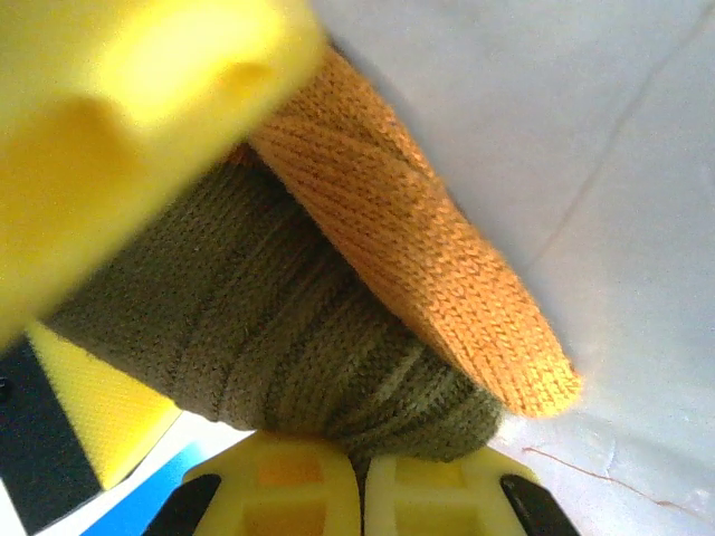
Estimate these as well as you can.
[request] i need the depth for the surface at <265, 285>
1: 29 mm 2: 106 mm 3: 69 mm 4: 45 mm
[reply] 3
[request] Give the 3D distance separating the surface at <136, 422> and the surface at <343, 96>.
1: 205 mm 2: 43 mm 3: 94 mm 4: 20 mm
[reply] 3
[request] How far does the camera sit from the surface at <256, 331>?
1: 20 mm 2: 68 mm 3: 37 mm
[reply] 2
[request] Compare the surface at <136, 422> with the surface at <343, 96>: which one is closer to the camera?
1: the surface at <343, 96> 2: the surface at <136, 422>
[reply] 1
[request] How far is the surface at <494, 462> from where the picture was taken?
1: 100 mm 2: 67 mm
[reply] 2
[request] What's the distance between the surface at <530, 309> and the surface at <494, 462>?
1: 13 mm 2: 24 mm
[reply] 2
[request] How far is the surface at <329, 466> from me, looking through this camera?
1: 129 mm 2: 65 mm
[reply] 2
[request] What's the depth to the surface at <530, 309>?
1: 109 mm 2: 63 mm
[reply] 2
